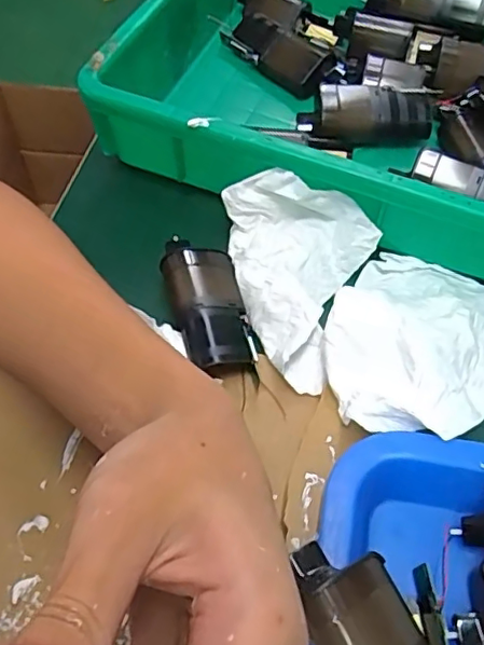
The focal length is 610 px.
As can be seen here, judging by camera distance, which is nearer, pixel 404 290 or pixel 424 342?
pixel 424 342

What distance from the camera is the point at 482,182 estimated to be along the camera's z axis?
1.180 feet

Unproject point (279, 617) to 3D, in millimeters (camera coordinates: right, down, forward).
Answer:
(9, 70, 142)

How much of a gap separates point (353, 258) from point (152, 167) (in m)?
0.141

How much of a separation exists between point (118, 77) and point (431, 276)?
21.8 cm

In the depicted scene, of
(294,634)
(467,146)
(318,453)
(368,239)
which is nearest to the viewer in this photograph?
(294,634)

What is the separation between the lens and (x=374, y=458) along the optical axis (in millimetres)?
265

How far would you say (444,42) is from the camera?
0.424m

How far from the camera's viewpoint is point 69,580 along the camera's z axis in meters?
0.144

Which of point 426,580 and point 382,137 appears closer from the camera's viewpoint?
point 426,580

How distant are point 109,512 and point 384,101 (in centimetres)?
34.3

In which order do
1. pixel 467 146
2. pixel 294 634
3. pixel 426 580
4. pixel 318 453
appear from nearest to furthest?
pixel 294 634 → pixel 426 580 → pixel 318 453 → pixel 467 146

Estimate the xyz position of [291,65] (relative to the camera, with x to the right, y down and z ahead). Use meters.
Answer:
(0.038, -0.186, 0.446)

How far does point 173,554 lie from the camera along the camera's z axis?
0.161m

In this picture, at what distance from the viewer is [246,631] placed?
13.7cm

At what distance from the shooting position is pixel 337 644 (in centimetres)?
20.4

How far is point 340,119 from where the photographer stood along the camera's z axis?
0.410m

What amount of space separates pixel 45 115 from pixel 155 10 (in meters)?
0.853

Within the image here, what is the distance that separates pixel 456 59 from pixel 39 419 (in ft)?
1.203

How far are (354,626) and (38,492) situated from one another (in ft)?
0.519

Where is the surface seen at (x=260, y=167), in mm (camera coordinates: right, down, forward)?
(11, -85, 342)

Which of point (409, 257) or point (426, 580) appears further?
point (409, 257)

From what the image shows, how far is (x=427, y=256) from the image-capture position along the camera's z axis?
35.6cm
